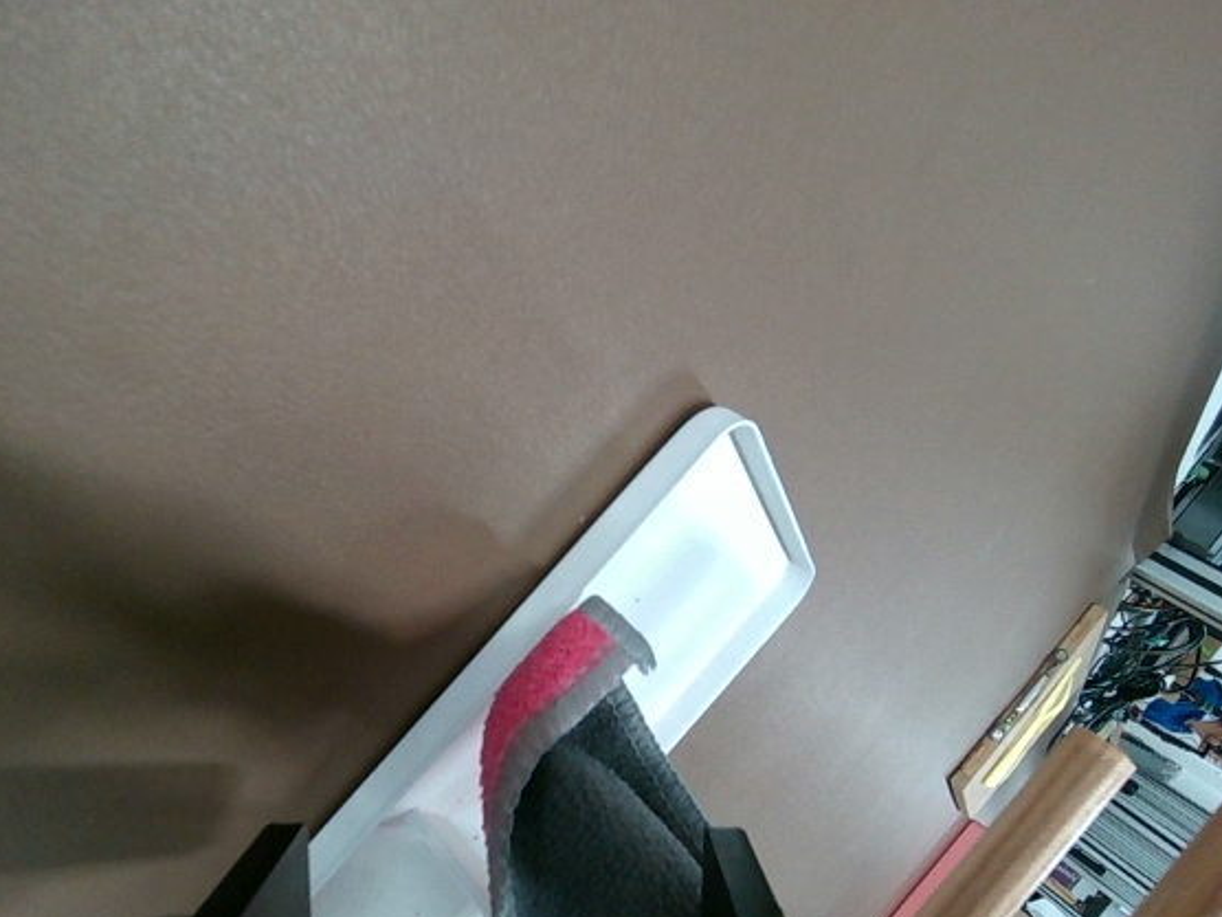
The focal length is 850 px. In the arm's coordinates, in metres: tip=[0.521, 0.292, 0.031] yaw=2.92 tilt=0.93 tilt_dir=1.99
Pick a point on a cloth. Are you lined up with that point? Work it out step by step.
Cloth: at (594, 827)
Where the gripper would land if it went straight down: (423, 753)
Offset right in the picture ≈ 0.010 m
Offset up in the picture ≈ 0.021 m, ignoring height (the point only appears below the landing spot because of the viewpoint)
Picture right, in the arm's axes = (cos(yaw), sin(yaw)) = (cos(2.92), sin(2.92)) = (-0.976, 0.220)
Picture up, in the arm's axes = (-sin(yaw), cos(yaw)) = (-0.220, -0.976)
Move = offset right · picture right + offset up · picture up = 0.010 · (-0.976, 0.220) + 0.021 · (-0.220, -0.976) = (-0.014, -0.018) m
New position = tip + move = (0.521, 0.292) + (-0.014, -0.018) = (0.507, 0.274) m
Distance to move = √((-0.014)² + (-0.018)²) = 0.023 m
Lined up (within 0.02 m)? 0.023 ≥ 0.02, so no
